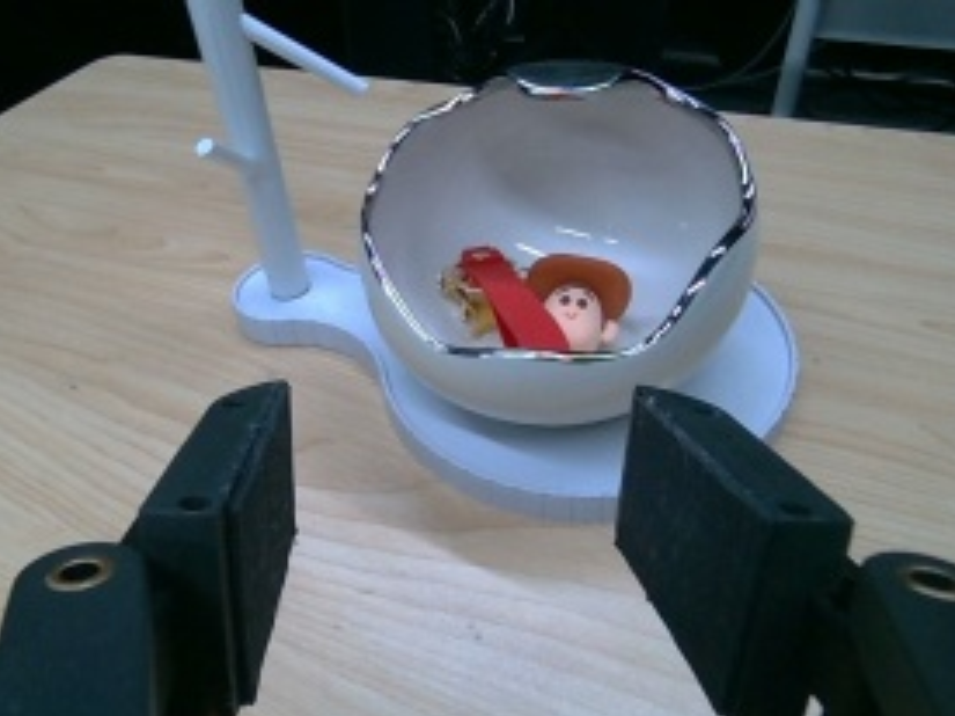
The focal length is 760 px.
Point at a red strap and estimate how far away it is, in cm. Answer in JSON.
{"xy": [529, 328], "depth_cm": 25.3}
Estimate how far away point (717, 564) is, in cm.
8.1
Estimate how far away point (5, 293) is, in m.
0.433
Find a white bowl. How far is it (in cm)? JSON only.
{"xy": [574, 161], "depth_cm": 31.0}
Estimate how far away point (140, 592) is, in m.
0.065
